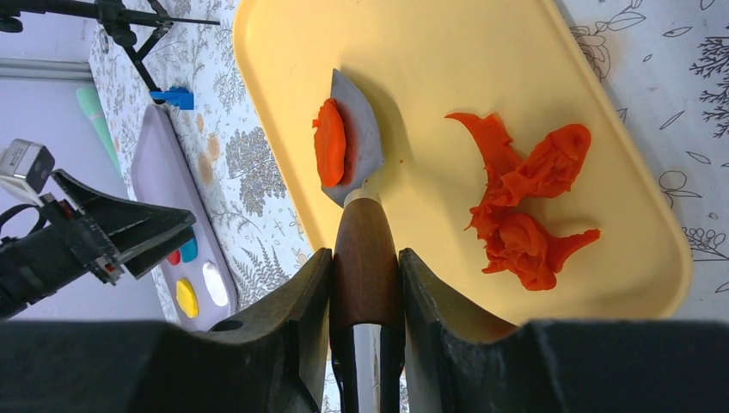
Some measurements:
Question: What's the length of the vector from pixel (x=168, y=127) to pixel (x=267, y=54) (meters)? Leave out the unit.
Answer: 0.255

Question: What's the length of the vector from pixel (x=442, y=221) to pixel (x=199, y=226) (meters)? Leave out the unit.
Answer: 0.371

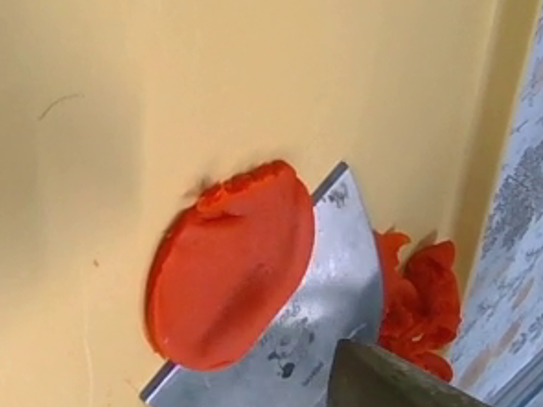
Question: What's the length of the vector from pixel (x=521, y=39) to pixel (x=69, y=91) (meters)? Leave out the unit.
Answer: 0.190

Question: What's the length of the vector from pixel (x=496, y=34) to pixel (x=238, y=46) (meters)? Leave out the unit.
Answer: 0.134

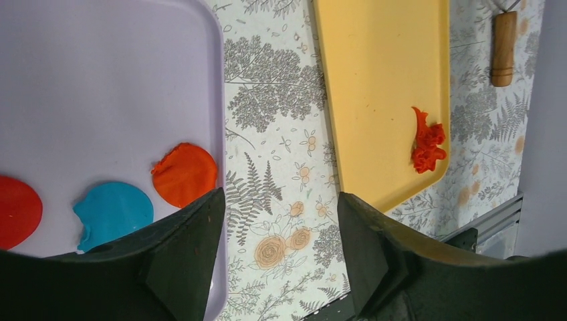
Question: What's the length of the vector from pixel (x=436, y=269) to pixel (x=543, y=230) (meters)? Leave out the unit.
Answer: 0.841

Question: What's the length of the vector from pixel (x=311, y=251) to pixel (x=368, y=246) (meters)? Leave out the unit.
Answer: 0.273

